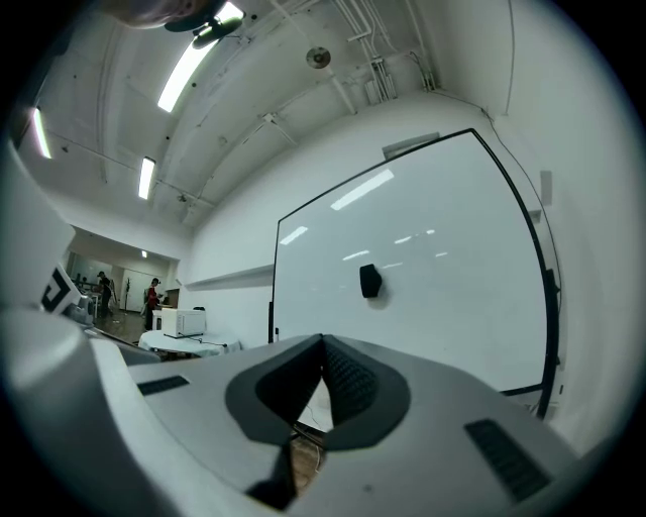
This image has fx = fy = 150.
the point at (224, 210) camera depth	8 feet
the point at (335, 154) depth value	4 feet
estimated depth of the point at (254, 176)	7 feet
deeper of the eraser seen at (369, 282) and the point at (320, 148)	the point at (320, 148)
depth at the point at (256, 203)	6 feet
